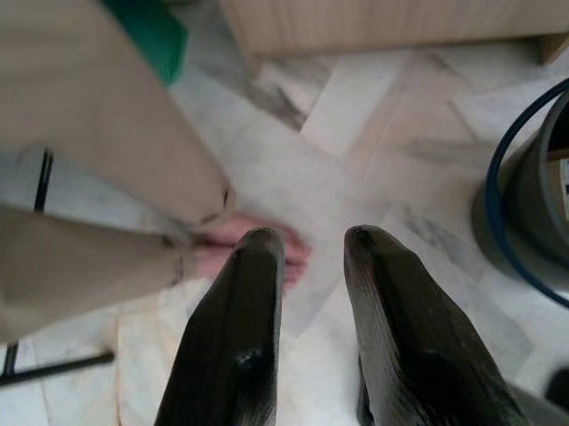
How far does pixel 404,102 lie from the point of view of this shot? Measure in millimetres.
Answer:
Roughly 710 mm.
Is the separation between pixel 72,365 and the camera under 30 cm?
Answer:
No.
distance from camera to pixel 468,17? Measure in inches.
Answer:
Roughly 22 in.
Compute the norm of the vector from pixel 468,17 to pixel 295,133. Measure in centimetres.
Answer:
Roughly 35 cm.
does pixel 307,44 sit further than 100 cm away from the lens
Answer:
No.
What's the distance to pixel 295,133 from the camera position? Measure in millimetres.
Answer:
Roughly 730 mm.
